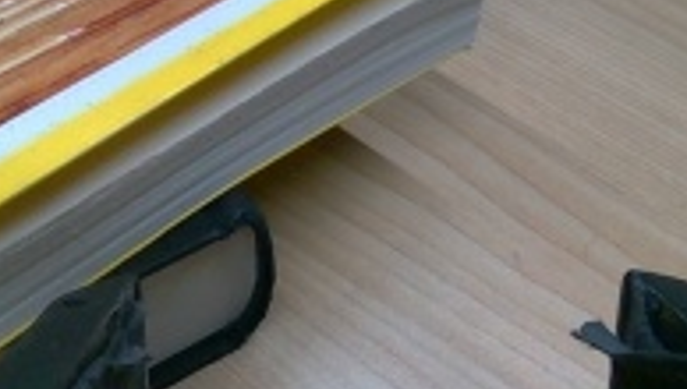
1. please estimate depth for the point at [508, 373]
It's about 0.162 metres away.
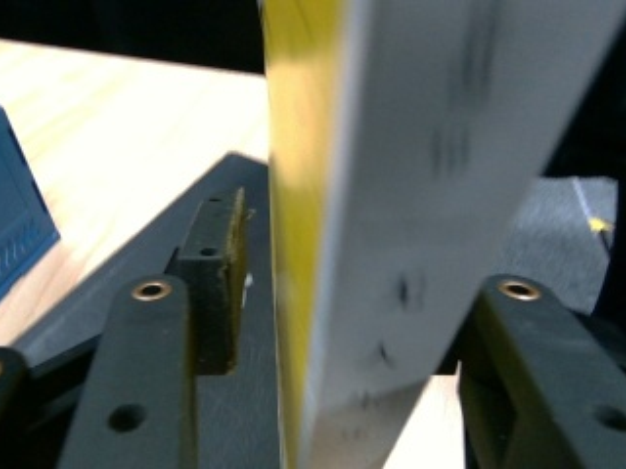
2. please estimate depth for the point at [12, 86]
It's about 0.417 metres away.
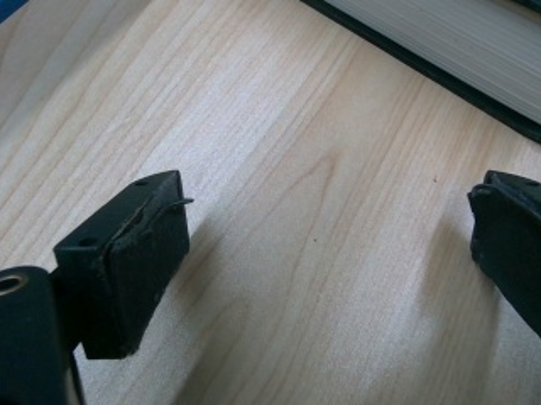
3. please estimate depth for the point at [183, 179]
It's about 0.111 metres away.
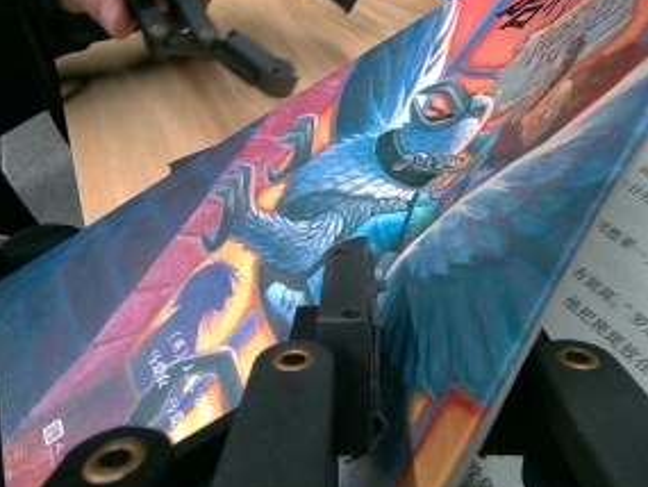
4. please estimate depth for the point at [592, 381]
It's about 0.065 metres away.
